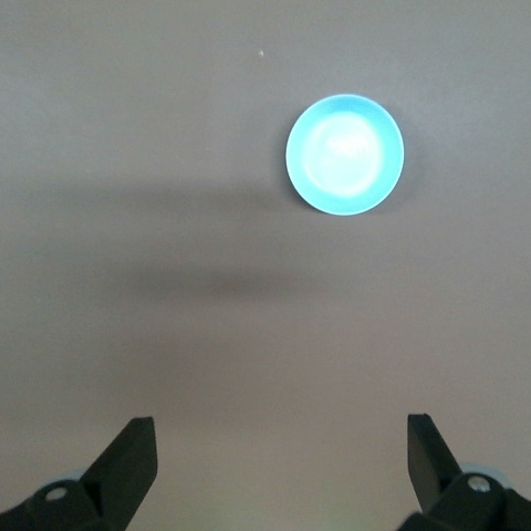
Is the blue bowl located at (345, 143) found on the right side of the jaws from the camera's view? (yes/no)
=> Yes.
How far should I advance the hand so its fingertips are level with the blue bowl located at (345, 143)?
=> ~315mm.
